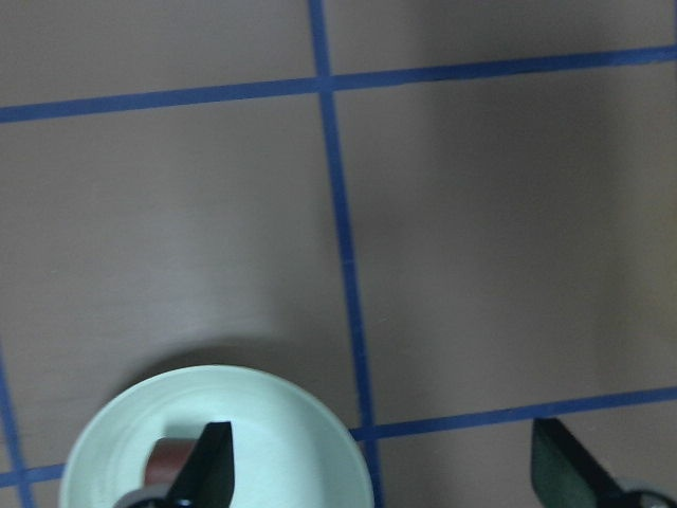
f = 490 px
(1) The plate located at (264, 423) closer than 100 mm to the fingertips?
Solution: no
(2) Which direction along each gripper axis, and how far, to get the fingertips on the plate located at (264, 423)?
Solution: 65 mm left, then 76 mm down, then 168 mm forward
